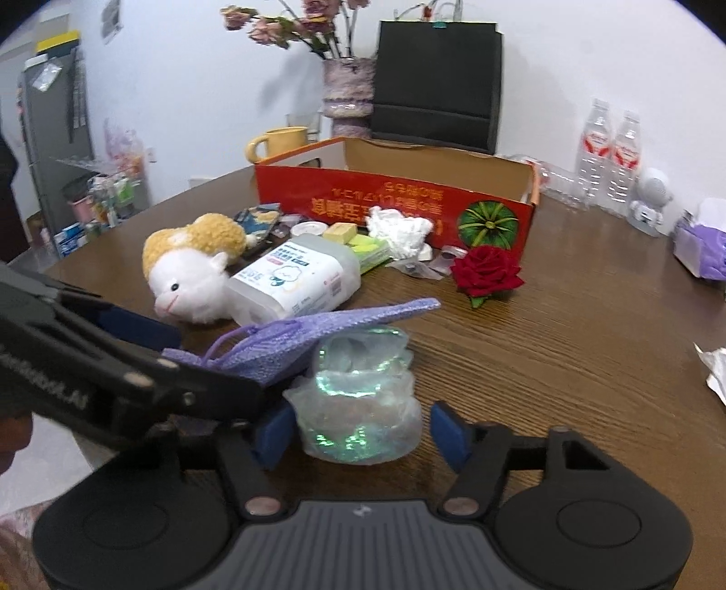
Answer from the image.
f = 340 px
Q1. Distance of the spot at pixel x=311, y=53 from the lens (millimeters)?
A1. Maybe 695 mm.

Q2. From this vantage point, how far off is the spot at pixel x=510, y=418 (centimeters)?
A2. The spot at pixel x=510, y=418 sits about 18.5 cm away.

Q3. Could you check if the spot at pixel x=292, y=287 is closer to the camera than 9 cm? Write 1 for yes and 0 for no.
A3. 0

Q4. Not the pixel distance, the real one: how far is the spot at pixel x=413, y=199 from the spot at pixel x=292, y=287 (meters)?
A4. Just about 0.174 m.

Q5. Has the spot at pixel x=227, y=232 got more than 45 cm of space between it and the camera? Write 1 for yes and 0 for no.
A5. 0

